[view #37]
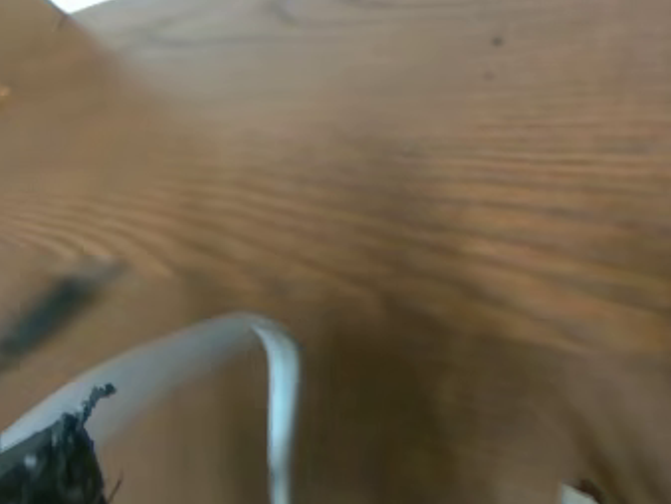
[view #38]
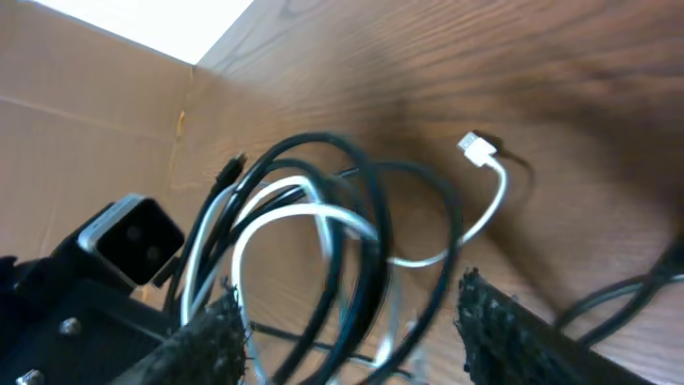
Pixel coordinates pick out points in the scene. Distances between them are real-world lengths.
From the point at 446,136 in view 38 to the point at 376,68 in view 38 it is 0.112 metres.
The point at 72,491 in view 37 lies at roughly 0.093 metres from the camera.
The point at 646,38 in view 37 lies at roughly 0.288 metres from the camera.
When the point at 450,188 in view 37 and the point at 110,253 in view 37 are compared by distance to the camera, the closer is the point at 450,188 in view 37.
